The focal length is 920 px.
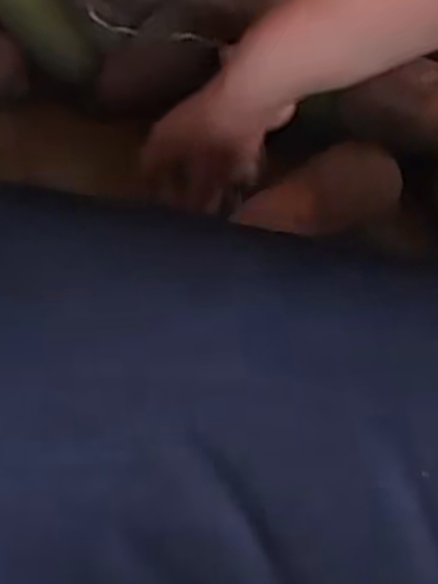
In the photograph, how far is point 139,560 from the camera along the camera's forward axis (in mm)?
221

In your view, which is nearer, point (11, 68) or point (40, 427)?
point (40, 427)

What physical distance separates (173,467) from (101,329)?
0.036m

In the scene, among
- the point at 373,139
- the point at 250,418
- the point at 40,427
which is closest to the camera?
the point at 40,427

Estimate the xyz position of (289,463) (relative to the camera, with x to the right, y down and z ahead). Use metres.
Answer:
(0.017, 0.042, 0.237)

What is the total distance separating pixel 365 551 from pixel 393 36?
263 mm

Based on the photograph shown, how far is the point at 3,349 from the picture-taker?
0.681 feet

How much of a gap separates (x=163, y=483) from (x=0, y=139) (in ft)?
2.183

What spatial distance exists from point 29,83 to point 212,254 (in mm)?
607

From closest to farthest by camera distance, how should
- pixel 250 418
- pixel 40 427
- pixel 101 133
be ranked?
pixel 40 427
pixel 250 418
pixel 101 133

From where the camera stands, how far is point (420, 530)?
0.857 feet

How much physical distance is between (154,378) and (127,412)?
0.034 feet

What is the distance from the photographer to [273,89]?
48.9cm

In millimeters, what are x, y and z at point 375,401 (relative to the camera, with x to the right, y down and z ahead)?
(40, 28, 252)

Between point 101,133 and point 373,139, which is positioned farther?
point 101,133

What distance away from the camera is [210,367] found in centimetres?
22.7

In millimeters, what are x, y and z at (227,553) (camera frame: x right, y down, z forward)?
(1, 62, 230)

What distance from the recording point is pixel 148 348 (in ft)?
0.725

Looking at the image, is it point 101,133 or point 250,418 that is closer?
point 250,418

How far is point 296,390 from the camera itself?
0.781 ft

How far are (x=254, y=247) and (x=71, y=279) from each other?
6.3cm

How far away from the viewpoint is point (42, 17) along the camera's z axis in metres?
0.783

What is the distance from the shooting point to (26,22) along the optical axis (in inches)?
30.86
